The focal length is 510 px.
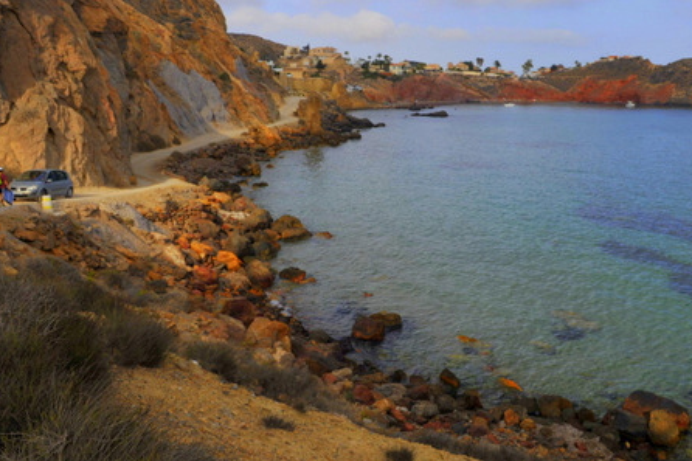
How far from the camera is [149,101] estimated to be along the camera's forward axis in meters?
40.2

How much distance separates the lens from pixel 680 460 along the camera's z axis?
33.3ft

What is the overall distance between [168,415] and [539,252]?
19.4 meters

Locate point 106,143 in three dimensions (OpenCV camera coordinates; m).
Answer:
(-11.49, -4.23, 25.96)

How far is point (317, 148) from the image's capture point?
6054cm

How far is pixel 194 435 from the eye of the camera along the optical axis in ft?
20.2

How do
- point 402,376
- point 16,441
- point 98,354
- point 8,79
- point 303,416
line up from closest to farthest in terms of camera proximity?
1. point 16,441
2. point 98,354
3. point 303,416
4. point 402,376
5. point 8,79

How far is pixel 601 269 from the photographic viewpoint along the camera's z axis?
2017cm

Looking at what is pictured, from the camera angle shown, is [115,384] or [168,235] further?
[168,235]

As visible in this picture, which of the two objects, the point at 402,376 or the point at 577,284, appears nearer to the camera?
the point at 402,376

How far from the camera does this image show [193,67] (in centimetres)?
5399

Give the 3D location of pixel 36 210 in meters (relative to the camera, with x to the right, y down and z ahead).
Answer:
(-8.86, -0.60, 15.73)

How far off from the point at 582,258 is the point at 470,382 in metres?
11.3

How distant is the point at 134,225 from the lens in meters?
19.6

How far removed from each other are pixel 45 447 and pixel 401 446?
5230 millimetres

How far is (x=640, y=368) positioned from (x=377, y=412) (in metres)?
7.92

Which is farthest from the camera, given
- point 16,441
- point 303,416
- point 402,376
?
point 402,376

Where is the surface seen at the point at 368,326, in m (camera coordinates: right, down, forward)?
(0.72, 2.89, 15.52)

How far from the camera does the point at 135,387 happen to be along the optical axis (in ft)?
22.4

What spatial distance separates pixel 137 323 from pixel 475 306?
12.0m

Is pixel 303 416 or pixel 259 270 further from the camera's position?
pixel 259 270

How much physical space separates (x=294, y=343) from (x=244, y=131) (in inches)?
1839

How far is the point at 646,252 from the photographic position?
22231 millimetres
